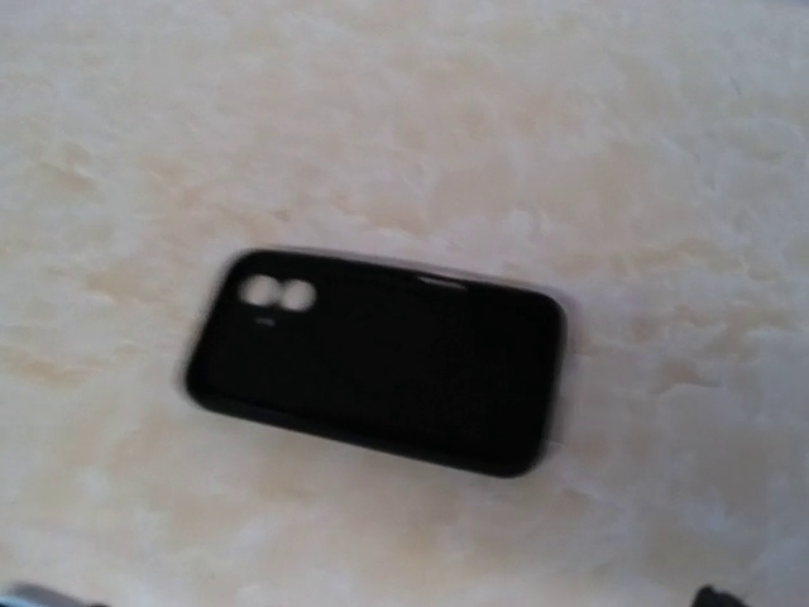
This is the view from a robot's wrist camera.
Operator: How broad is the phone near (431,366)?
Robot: About 7.9 cm
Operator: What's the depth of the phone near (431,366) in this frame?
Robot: About 25.5 cm
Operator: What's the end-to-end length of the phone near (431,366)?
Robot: About 15.4 cm
